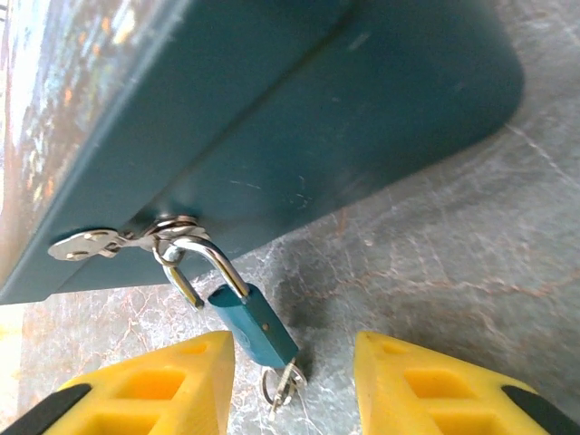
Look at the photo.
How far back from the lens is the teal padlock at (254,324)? 10.1 cm
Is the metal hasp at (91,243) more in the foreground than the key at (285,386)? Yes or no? yes
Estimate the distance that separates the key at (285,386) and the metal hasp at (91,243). 7.6 cm
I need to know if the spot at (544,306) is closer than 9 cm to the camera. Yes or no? yes
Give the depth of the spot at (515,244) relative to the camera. 7.6 cm
